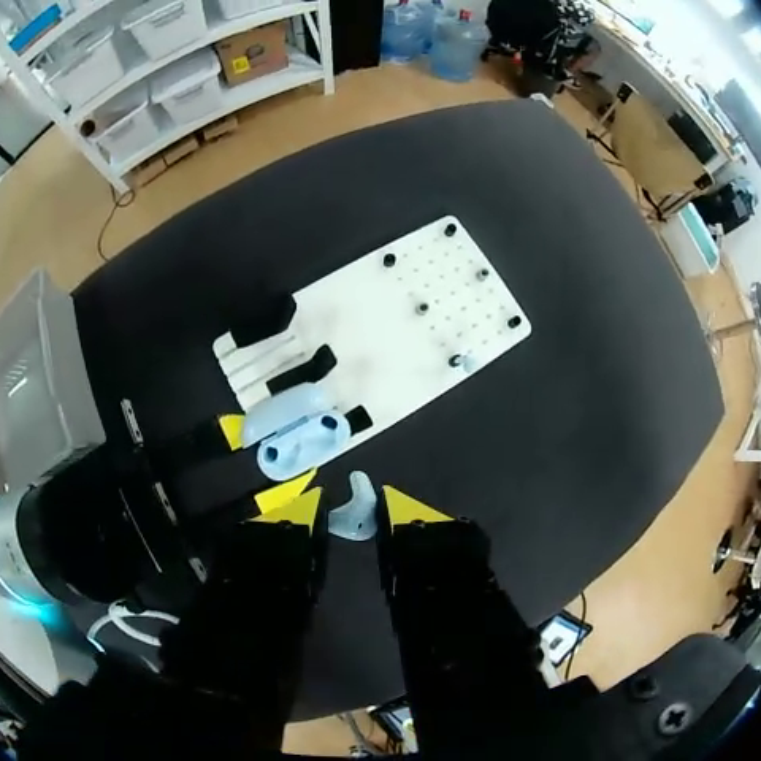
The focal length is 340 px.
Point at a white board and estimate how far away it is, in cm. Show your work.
Location: (392, 347)
Endpoints: (333, 275), (412, 411)
Apparent size = √((412 - 333)² + (411 - 275)²) = 157 px
Actual size ≈ 15.5 cm
Distance = focal length × actual size / apparent size = 340 × 15.5 / 157 = 33.6 cm
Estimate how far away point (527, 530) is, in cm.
30.6
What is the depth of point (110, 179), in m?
1.037
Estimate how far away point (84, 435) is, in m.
0.258
